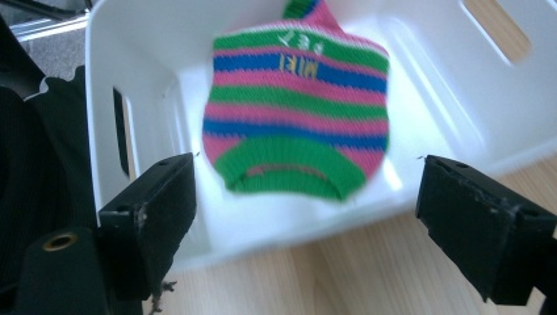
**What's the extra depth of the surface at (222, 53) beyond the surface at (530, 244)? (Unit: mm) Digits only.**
195

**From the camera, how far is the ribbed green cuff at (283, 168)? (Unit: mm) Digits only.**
234

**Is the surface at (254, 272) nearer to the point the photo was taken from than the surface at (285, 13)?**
Yes.

